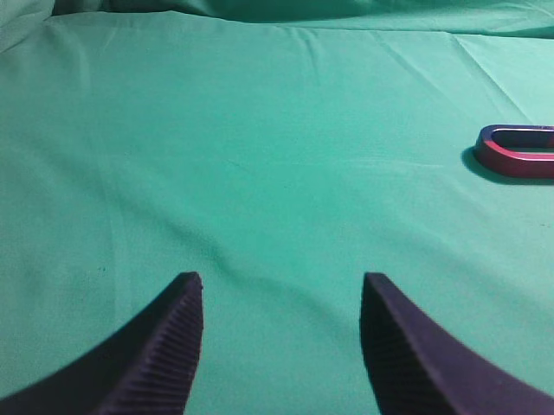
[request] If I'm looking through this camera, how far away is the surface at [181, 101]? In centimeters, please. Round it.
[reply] 41cm, roughly.
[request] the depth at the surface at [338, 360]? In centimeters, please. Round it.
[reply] I'd estimate 21cm.
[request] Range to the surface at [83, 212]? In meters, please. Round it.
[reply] Depth: 0.28m.
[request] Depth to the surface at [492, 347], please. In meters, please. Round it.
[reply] 0.22m from the camera.
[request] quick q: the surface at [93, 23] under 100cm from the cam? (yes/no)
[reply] Yes.
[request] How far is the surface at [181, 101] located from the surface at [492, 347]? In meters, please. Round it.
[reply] 0.32m or so.
